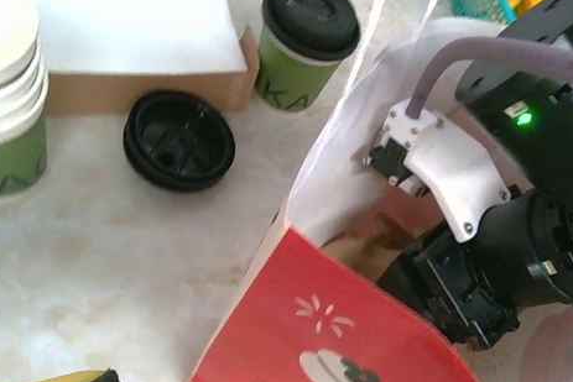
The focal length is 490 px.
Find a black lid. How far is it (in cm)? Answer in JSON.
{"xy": [178, 144], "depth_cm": 41.6}
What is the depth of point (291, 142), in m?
0.492
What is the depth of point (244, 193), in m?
0.445
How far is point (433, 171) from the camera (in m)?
0.251
